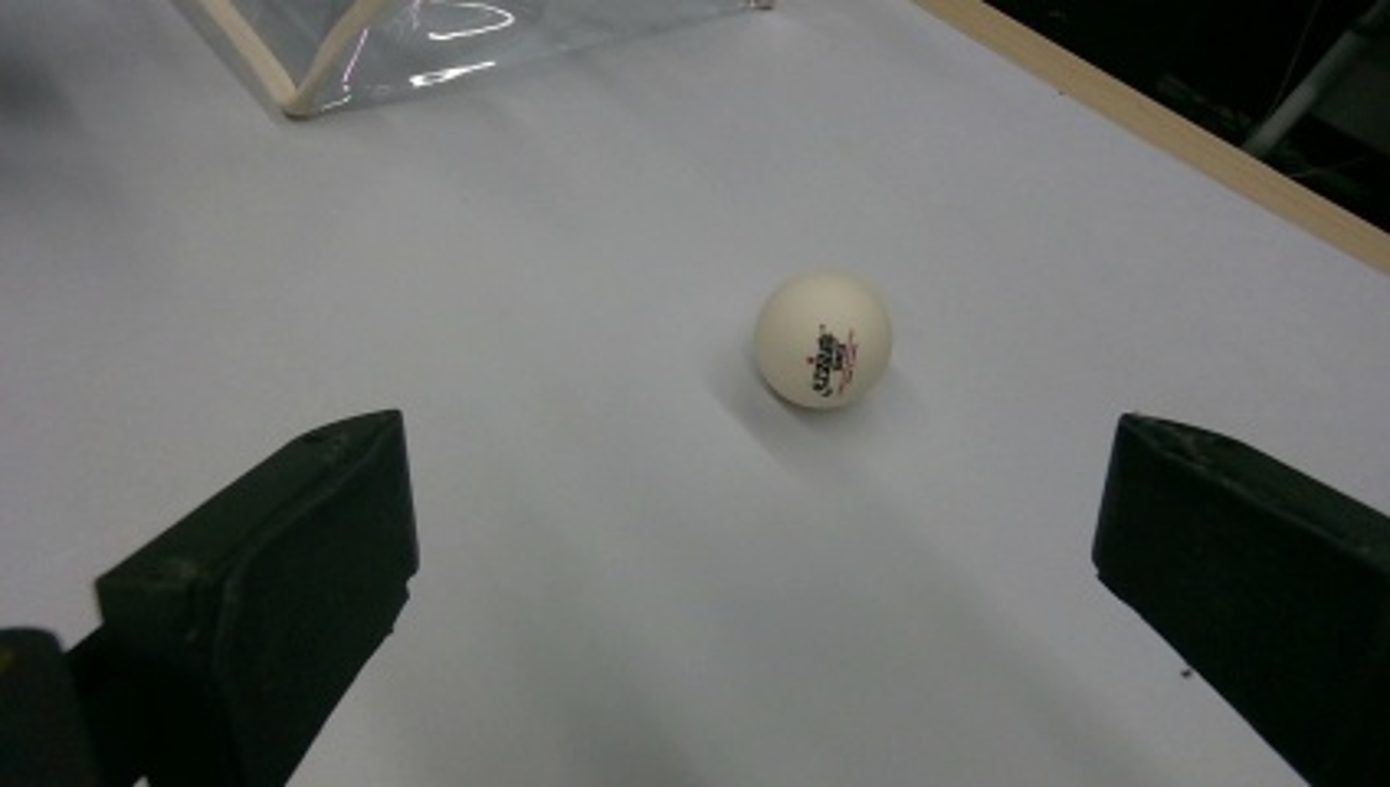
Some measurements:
| distance camera to the white ball | 0.19 metres |
| the white ball width across | 0.04 metres |
